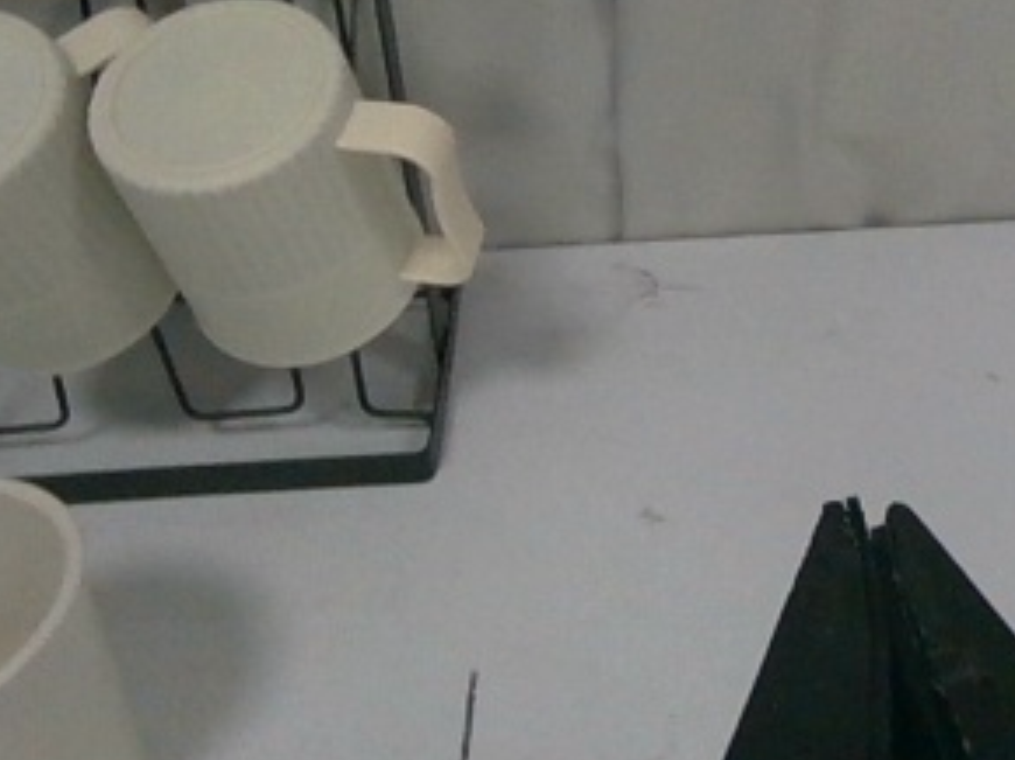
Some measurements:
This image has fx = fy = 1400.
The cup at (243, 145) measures 8.0 centimeters across.
